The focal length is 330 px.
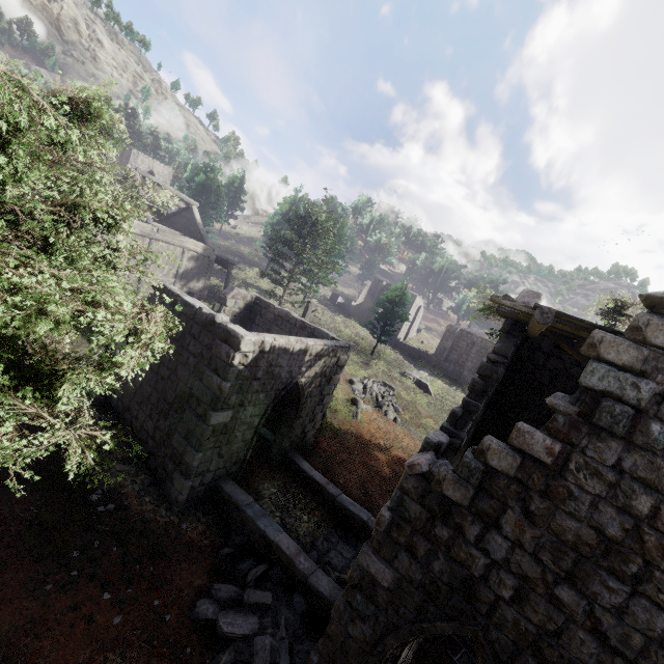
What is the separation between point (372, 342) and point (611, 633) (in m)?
32.7

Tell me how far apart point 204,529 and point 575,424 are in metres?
9.09

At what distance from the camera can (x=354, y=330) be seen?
37188 mm

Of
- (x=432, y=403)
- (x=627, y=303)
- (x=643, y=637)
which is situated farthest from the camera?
(x=432, y=403)

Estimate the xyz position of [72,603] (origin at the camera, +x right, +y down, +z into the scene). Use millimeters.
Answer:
(-4822, 5034, 6160)

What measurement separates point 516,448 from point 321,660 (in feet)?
18.3

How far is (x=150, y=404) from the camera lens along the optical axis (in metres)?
9.84

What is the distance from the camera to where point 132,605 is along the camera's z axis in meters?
6.62

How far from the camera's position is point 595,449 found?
4504 mm

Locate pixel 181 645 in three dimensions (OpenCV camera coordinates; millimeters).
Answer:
(-2975, 6185, 6543)

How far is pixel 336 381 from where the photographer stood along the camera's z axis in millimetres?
13156

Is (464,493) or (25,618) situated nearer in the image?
(464,493)

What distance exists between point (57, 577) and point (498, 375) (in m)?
10.4

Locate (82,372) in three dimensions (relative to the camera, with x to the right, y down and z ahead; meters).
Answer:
(-3.12, 0.51, 4.15)

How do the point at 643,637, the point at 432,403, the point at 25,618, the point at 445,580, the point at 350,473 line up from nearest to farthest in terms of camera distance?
1. the point at 643,637
2. the point at 445,580
3. the point at 25,618
4. the point at 350,473
5. the point at 432,403

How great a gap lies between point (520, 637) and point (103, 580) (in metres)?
7.56

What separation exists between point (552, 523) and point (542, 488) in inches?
18.5

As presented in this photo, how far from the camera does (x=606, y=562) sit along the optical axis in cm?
436

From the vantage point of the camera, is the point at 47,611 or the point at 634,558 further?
the point at 47,611

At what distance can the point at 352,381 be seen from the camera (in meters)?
22.9

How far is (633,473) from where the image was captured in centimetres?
429

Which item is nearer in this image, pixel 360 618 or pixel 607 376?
pixel 607 376

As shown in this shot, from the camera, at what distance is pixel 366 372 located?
1076 inches
